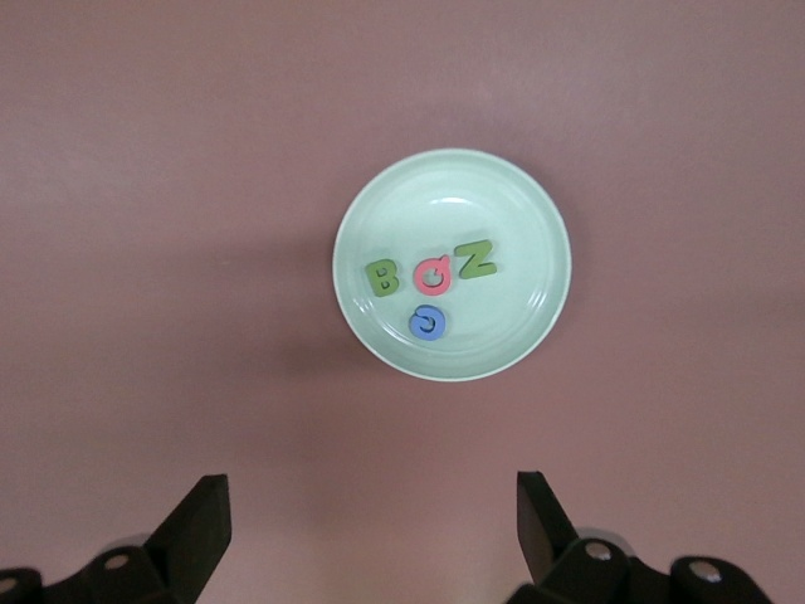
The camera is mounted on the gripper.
From the camera, how far is the mint green plate near (450,257)? -> Close to 42.2cm.
In the wrist camera image, what side-to-side and up-down translation aligns the tool tip with the mint green plate near (450,257)? -> Roughly 5.3cm to the right and 7.0cm up.
